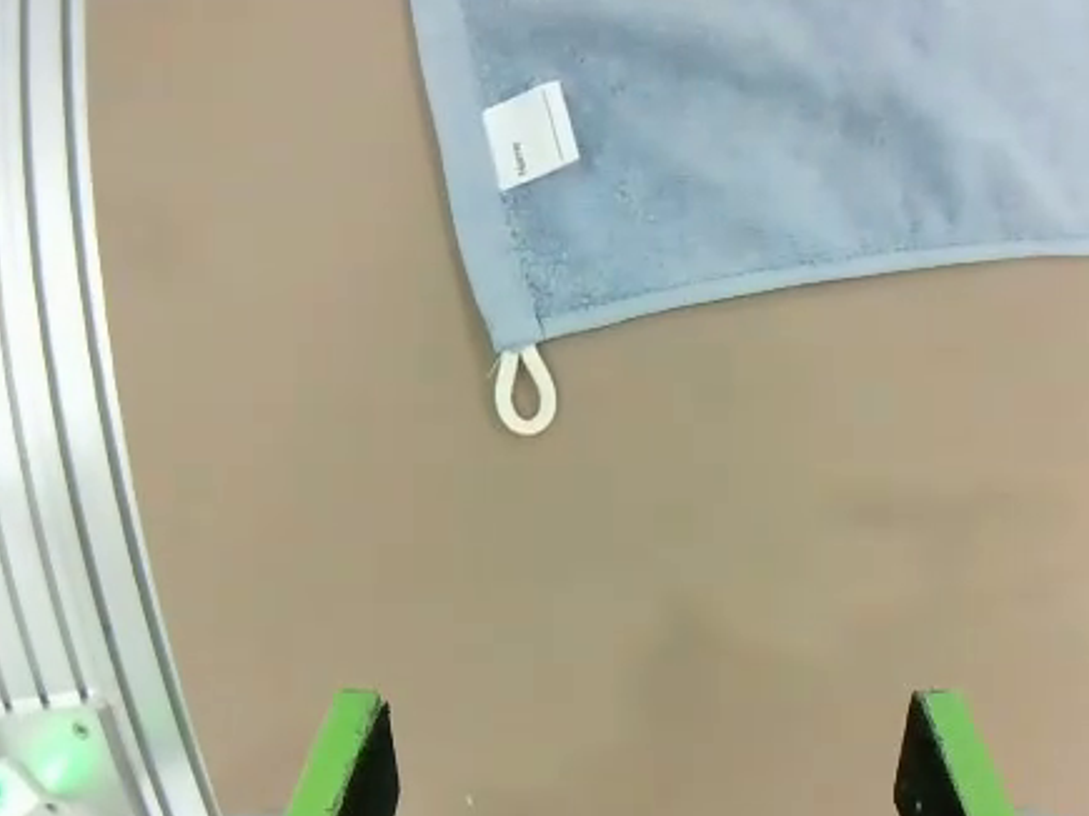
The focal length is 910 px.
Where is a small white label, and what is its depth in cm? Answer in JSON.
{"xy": [531, 143], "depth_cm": 31.2}
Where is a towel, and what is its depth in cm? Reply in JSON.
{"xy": [717, 81], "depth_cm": 31.6}
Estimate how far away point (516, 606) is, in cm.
33.2
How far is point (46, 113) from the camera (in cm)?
41.5
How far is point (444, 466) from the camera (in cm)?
32.4
